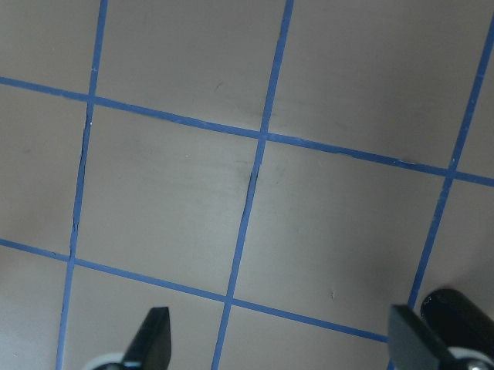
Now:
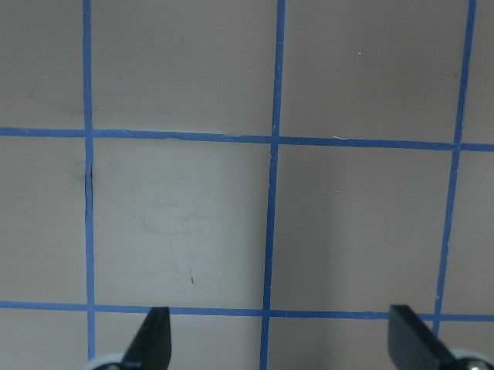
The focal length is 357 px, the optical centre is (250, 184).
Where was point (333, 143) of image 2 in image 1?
out of view
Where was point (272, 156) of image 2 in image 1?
[443, 190]
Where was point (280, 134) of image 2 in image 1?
[458, 169]
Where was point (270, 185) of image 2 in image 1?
[434, 218]
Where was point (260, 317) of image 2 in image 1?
[391, 345]
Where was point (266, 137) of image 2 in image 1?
[442, 169]
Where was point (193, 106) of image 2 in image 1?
[373, 126]
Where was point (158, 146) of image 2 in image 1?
[328, 160]
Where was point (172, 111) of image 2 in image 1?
[350, 127]
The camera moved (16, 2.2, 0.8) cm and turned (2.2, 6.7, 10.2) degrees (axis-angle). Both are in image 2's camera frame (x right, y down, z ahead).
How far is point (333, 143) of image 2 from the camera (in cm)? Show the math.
Same point in image 1: out of view, so can't triangulate
Depth by eye ≈ 46.7 cm
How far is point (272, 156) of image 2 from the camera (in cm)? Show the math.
Same point in image 1: (443, 190)
Lens distortion: small
Corrected for the turn = (443, 190) rotated by (-2.2, -6.7, -10.2) degrees = (392, 174)
Disparity in x = 392 - 272 = 120 px
Pixels from centre = 392 - 250 = 142 px
Depth = (focal length * move right - pixels from centre * move ahead) / disparity = (357 * 16 - 142 * 0.8) / 120 = (5712 - 113.6) / 120 = 5598.4 / 120 = 46.7 cm
